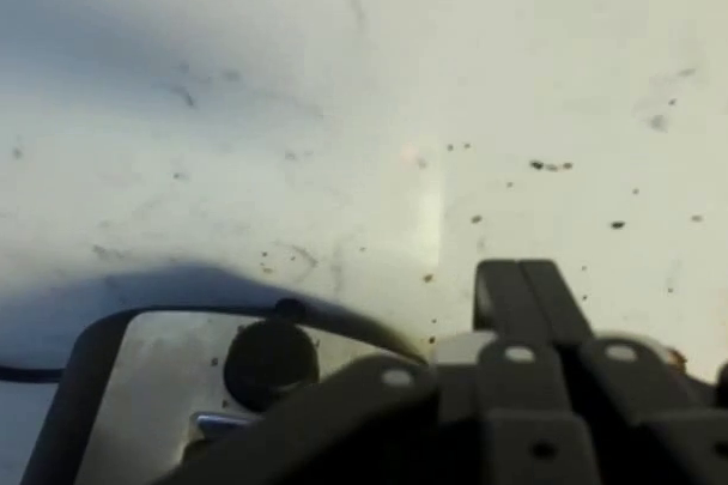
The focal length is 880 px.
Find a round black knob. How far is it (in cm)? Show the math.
Location: (273, 357)
Endpoints: (226, 386), (308, 337)
Size in pixels = √((308 - 226)² + (386 - 337)²) = 96 px
Real size ≈ 2.8 cm
Distance = focal length × real size / size in pixels = 880 × 2.8 / 96 = 25.7 cm
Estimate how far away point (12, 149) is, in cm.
27.0
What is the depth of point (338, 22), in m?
0.222
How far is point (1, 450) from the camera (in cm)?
42.2
